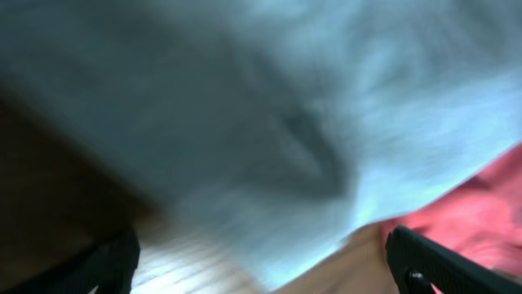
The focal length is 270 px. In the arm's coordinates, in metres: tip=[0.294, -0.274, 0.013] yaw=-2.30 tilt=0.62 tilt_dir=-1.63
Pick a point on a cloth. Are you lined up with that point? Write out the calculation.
Cloth: at (294, 115)
Spot straight below the gripper: (238, 223)
Gap right in the picture ≈ 0.025 m
Gap up in the picture ≈ 0.046 m
Picture right, in the arm's axes = (cos(yaw), sin(yaw)) = (cos(-2.30), sin(-2.30)) = (-0.666, -0.746)
Picture up, in the arm's axes = (-sin(yaw), cos(yaw)) = (0.746, -0.666)
Move = gap right × picture right + gap up × picture up = 0.025 × (-0.666, -0.746) + 0.046 × (0.746, -0.666) = (0.018, -0.049) m
Goal = tip + move = (0.294, -0.274) + (0.018, -0.049) = (0.312, -0.323) m
Length of the move = √(0.018² + (-0.049)²) = 0.052 m
Lined up (within 0.02 m)? 0.052 ≥ 0.02, so no
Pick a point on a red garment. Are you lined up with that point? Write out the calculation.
Red garment: at (470, 220)
Spot straight below the gripper: (238, 223)
Gap right in the picture ≈ 0.202 m
Gap up in the picture ≈ -0.034 m
Picture right, in the arm's axes = (cos(yaw), sin(yaw)) = (cos(-2.30), sin(-2.30)) = (-0.666, -0.746)
Picture up, in the arm's axes = (-sin(yaw), cos(yaw)) = (0.746, -0.666)
Move = gap right × picture right + gap up × picture up = 0.202 × (-0.666, -0.746) + (-0.034) × (0.746, -0.666) = (-0.160, -0.128) m
Goal = tip + move = (0.294, -0.274) + (-0.160, -0.128) = (0.134, -0.402) m
Length of the move = √((-0.160)² + (-0.128)²) = 0.205 m
Lined up (within 0.02 m)? 0.205 ≥ 0.02, so no
